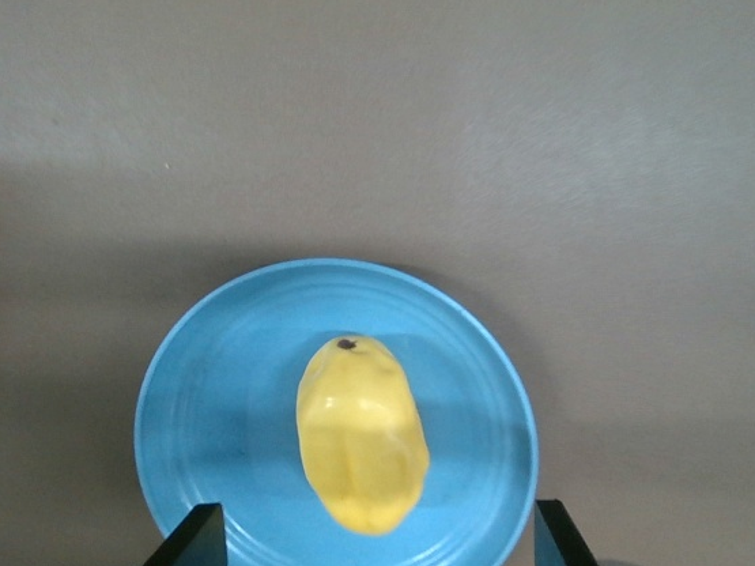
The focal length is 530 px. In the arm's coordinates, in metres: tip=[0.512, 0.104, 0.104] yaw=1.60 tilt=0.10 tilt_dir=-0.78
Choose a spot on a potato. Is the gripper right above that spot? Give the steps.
Potato: pixel (363, 431)
Where the gripper would land: (395, 448)
Error right in the picture ~ -0.013 m
Error up in the picture ~ 0.008 m
Picture right, in the arm's axes = (cos(yaw), sin(yaw)) = (cos(1.60), sin(1.60)) = (-0.029, 1.000)
Picture up, in the arm's axes = (-sin(yaw), cos(yaw)) = (-1.000, -0.029)
Move = error right * picture right + error up * picture up = -0.013 * (-0.029, 1.000) + 0.008 * (-1.000, -0.029) = (-0.008, -0.013) m
New position = tip + move = (0.512, 0.104) + (-0.008, -0.013) = (0.504, 0.091) m
Distance to move = sqrt((-0.008)**2 + (-0.013)**2) = 0.015 m
Lined up (within 0.02 m)? 0.015 < 0.02, so yes
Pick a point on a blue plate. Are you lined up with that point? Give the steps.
Blue plate: pixel (208, 404)
Where the gripper would land: (395, 448)
Error right in the picture ~ -0.102 m
Error up in the picture ~ -0.001 m
Picture right, in the arm's axes = (cos(yaw), sin(yaw)) = (cos(1.60), sin(1.60)) = (-0.029, 1.000)
Picture up, in the arm's axes = (-sin(yaw), cos(yaw)) = (-1.000, -0.029)
Move = error right * picture right + error up * picture up = -0.102 * (-0.029, 1.000) + (-0.001) * (-1.000, -0.029) = (0.004, -0.102) m
New position = tip + move = (0.512, 0.104) + (0.004, -0.102) = (0.516, 0.002) m
Distance to move = sqrt(0.004**2 + (-0.102)**2) = 0.102 m
Lined up (within 0.02 m)? 0.102 >= 0.02, so no
